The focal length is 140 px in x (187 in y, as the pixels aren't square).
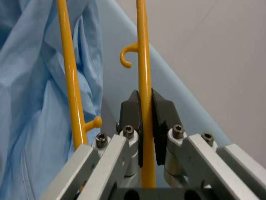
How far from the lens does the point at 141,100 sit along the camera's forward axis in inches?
4.88

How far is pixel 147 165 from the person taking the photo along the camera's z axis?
11.3 centimetres

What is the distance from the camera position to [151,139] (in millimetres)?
114

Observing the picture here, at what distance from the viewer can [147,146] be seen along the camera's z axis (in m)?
0.113

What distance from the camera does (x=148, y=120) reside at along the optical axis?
117 millimetres

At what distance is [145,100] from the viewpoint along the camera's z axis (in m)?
0.122

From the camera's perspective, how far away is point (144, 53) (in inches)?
5.22
